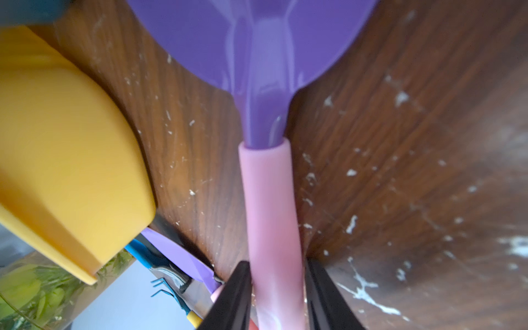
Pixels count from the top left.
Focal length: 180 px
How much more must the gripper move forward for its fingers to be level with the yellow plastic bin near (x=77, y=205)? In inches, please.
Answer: Depth-wise, along the approach, the yellow plastic bin near (x=77, y=205) lies in front of the fingers by 1.0 in.
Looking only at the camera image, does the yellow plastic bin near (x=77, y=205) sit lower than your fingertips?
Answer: No.
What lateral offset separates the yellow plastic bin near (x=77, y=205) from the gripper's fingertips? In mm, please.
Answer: To line the gripper up with the yellow plastic bin near (x=77, y=205), it needs to move 117 mm to the left.
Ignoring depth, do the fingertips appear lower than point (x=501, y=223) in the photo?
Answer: Yes.
